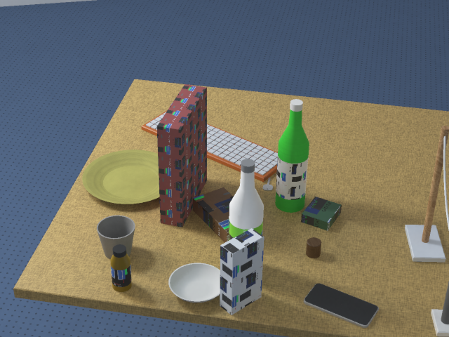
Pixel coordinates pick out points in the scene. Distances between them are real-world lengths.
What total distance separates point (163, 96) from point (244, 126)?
30.0cm

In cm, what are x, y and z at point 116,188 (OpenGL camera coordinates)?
(-28.5, -5.3, -228.8)

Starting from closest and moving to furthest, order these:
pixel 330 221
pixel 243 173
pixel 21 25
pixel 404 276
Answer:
pixel 243 173 < pixel 404 276 < pixel 330 221 < pixel 21 25

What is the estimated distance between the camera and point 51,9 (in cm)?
509.6

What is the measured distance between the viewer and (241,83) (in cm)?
437.7

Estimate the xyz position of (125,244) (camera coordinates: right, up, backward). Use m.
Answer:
(-0.231, -0.177, -2.026)

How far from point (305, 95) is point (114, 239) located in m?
2.43

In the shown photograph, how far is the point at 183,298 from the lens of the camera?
1936 millimetres

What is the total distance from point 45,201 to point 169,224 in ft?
4.90

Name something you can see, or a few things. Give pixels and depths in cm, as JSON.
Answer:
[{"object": "box", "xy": [182, 154], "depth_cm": 205.3}]

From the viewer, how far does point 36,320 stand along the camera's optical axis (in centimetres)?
297.4

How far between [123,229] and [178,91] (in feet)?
2.49

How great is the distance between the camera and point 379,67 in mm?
4545

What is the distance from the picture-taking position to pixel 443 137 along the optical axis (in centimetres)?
193.1

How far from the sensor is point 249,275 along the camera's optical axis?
1.89 metres

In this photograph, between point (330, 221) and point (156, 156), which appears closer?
point (330, 221)

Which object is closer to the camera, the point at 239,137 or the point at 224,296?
the point at 224,296

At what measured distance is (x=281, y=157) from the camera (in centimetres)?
214.1
